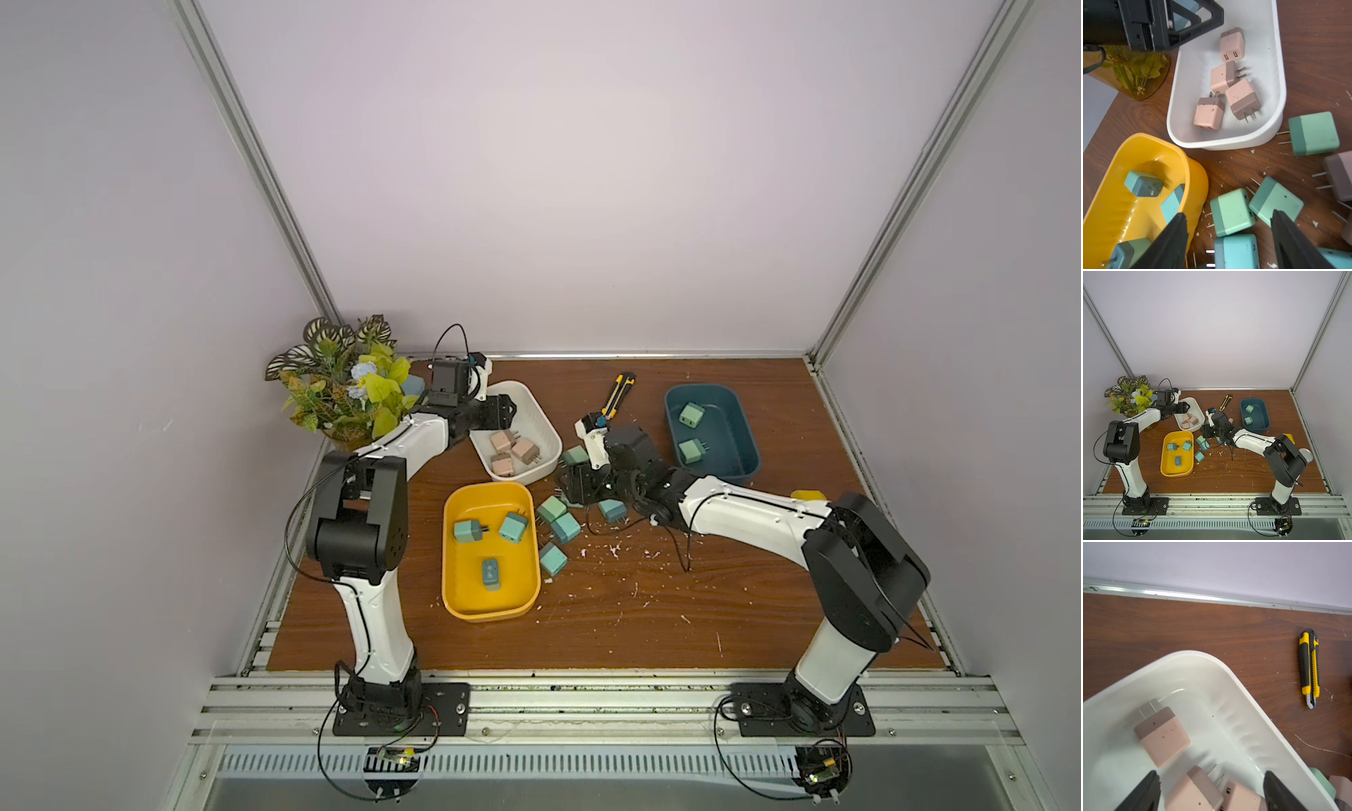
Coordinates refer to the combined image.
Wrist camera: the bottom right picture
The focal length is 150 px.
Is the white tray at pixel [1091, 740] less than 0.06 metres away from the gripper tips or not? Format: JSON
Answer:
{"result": false}
